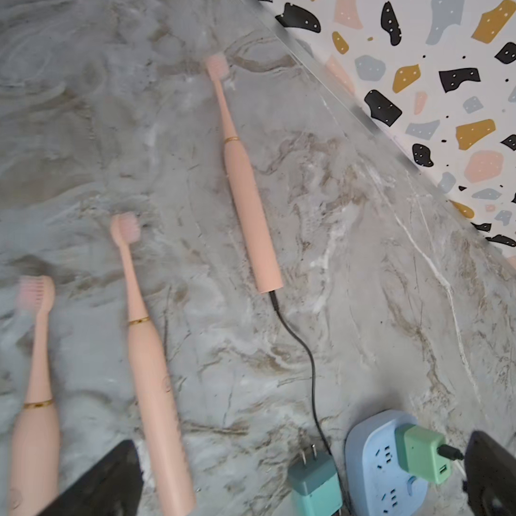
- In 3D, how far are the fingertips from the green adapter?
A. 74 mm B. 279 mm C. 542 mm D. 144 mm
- B
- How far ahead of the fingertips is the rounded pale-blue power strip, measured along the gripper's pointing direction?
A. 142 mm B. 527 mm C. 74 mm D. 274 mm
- A
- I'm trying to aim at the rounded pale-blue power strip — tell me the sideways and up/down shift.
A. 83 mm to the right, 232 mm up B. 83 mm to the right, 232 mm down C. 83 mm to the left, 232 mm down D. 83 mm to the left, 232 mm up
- B
